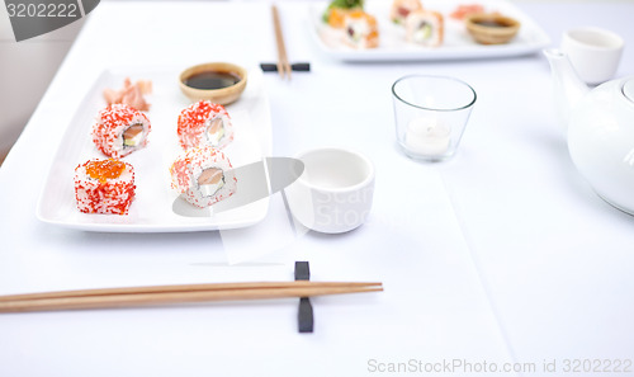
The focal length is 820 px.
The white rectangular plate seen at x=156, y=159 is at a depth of 688 millimetres.
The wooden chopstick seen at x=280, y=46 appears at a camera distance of 882 millimetres.
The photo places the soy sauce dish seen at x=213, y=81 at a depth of 775 millimetres.
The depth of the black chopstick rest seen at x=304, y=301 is 566 millimetres.
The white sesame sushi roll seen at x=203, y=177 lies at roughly 635 millimetres from the camera.
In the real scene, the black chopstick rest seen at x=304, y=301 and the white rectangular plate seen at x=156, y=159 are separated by 202 millimetres, point to point.
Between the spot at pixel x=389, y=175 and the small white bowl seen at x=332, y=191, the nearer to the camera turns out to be the small white bowl seen at x=332, y=191.
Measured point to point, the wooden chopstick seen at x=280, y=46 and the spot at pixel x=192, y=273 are 366 millimetres apart.
